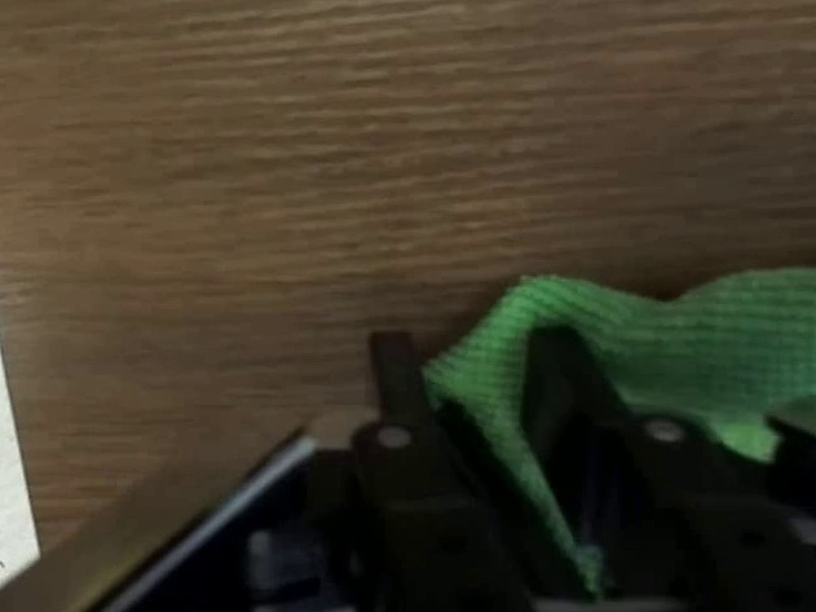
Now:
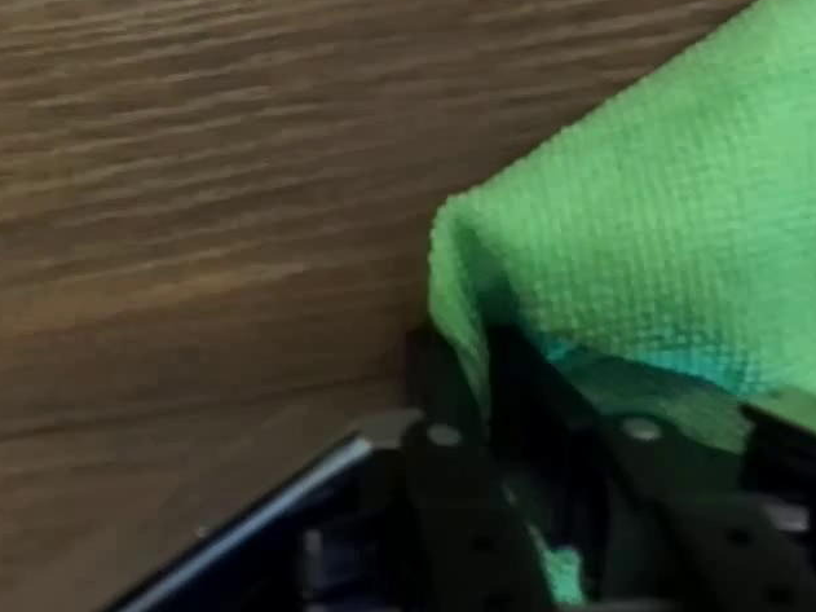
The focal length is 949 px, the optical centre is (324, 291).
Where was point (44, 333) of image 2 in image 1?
out of view
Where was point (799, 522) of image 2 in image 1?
on the gripper
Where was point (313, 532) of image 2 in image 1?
on the gripper
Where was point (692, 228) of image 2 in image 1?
out of view
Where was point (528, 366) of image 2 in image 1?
on the gripper
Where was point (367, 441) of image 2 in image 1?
on the gripper
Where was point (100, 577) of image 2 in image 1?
on the gripper
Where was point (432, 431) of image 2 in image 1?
on the gripper
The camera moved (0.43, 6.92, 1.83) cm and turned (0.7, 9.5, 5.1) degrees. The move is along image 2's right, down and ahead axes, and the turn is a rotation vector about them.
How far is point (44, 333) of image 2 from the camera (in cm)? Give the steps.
In image 1: out of view, so can't triangulate
Estimated depth ≈ 17.6 cm
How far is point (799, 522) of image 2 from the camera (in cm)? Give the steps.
In image 1: it moves with the camera, so can't triangulate
Estimated depth ≈ 11.4 cm
